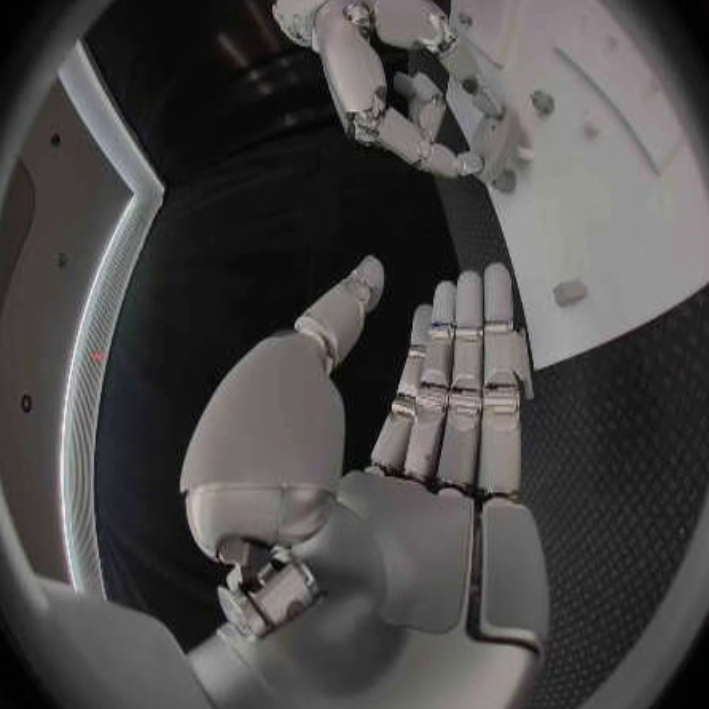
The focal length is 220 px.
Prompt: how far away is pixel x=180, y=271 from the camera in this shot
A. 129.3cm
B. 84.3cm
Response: B. 84.3cm

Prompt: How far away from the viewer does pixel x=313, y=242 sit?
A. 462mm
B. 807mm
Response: B. 807mm

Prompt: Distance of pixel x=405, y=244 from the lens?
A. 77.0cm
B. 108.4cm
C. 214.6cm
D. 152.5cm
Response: A. 77.0cm

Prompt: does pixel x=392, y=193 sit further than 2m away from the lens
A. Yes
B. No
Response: B. No

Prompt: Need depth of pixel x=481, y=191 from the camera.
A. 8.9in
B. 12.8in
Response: A. 8.9in

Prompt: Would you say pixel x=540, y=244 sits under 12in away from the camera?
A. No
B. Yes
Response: B. Yes

